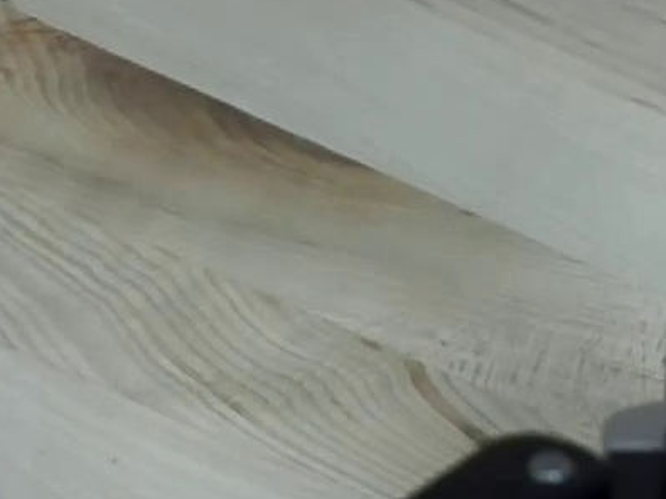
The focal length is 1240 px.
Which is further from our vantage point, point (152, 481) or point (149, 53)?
point (152, 481)

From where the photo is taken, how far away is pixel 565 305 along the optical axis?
0.31 metres

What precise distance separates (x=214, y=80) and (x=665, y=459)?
0.22 meters

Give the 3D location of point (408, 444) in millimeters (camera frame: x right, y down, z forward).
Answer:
(21, 52, 330)

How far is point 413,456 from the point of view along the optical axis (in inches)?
13.02

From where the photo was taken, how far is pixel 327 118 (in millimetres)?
316

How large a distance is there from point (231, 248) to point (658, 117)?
0.12m

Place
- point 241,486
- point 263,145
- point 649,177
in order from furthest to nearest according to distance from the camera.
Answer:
1. point 241,486
2. point 263,145
3. point 649,177

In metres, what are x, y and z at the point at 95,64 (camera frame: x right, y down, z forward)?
(-0.058, -0.046, 0.327)

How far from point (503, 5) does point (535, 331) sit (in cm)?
8.3

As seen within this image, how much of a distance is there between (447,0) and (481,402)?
0.340 feet

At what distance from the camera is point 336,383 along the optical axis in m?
0.33

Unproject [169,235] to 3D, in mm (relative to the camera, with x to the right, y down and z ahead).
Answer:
(-41, -4, 332)

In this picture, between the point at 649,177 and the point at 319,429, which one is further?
the point at 319,429

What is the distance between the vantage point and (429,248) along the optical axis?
317mm

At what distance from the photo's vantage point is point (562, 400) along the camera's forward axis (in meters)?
0.32

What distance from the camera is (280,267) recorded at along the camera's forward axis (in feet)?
1.07

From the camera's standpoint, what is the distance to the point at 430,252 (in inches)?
12.50

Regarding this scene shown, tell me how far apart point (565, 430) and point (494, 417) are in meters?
0.02

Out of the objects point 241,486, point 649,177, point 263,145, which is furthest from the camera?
point 241,486

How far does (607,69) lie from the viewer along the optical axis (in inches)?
11.71

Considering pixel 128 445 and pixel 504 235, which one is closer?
pixel 504 235

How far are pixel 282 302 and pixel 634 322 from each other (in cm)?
9.2
